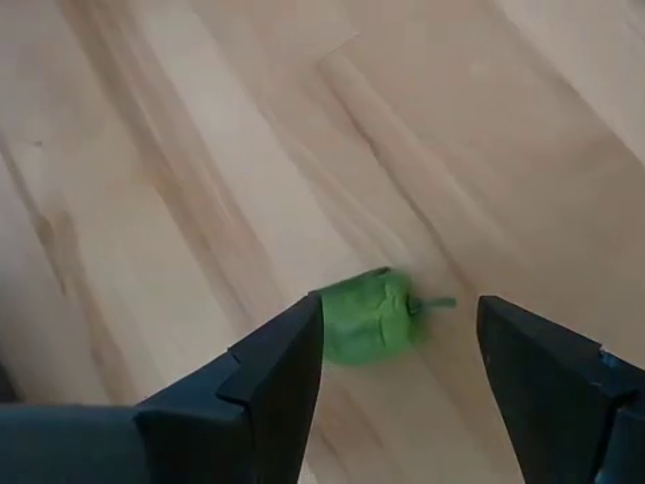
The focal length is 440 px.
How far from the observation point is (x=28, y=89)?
187 millimetres

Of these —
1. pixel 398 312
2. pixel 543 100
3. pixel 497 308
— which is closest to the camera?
pixel 497 308

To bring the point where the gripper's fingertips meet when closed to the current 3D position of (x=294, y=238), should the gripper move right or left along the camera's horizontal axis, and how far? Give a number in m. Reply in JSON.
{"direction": "left", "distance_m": 0.030}

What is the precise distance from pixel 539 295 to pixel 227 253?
0.102 metres

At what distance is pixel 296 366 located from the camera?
77mm

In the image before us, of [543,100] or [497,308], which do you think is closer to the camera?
[497,308]

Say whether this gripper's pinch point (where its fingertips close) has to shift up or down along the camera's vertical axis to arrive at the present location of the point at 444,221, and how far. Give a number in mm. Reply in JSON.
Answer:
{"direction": "up", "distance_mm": 27}

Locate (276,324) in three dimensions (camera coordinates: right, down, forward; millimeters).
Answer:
(-9, 16, 87)

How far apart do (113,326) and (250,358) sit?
0.337ft

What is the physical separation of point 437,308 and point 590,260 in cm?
4.9

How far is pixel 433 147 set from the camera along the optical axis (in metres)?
0.144

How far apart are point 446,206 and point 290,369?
0.086 meters

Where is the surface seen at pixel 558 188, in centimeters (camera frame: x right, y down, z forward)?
(7.5, -1.7, 13.2)

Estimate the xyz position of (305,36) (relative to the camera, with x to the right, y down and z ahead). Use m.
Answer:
(-0.006, -0.077, 0.164)

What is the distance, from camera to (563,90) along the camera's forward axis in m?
0.138

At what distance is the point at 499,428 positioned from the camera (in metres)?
0.121

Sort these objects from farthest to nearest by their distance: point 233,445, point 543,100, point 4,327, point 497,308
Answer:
point 4,327 → point 543,100 → point 497,308 → point 233,445

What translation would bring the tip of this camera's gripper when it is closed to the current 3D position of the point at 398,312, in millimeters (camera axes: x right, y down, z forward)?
(-1, -2, 6)

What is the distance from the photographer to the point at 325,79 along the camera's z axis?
0.158m

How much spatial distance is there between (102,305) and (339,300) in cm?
9.0

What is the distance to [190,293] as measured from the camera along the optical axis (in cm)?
15.2

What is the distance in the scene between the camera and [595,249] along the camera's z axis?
12.5cm

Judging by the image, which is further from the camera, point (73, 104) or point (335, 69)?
point (73, 104)

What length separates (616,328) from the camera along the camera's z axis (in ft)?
0.392

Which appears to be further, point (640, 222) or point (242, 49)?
point (242, 49)

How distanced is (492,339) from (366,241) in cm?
5.7

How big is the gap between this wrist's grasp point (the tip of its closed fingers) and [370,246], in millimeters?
39
